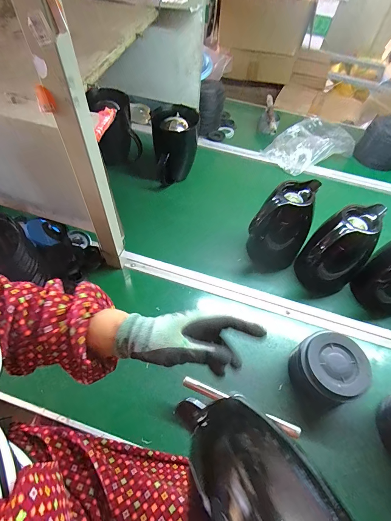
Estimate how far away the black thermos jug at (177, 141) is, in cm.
80.6
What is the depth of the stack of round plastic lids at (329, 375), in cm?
52.4
